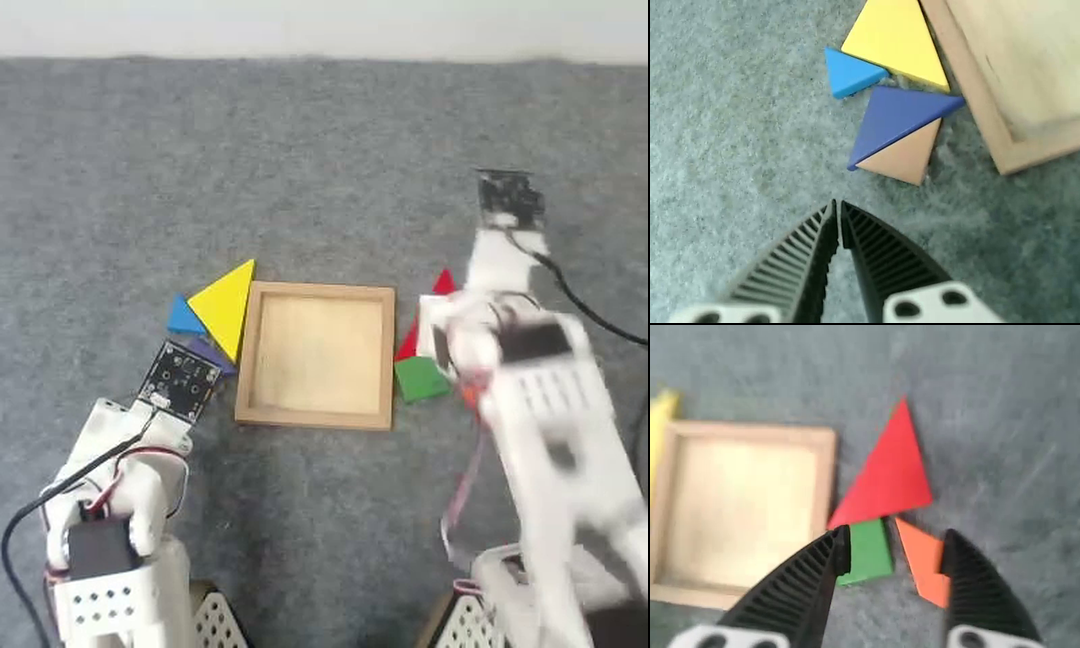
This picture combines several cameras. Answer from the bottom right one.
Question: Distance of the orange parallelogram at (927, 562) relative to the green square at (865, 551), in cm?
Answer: I'd say 3.7 cm.

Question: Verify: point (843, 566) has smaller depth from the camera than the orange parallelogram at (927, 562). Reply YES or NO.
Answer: YES.

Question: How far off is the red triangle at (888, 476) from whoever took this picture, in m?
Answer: The red triangle at (888, 476) sits about 0.195 m away.

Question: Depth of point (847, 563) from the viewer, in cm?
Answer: 11.2 cm or so.

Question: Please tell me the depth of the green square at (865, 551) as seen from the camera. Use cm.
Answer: The depth is 18.9 cm.

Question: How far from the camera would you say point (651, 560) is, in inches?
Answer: It's 8.4 in away.

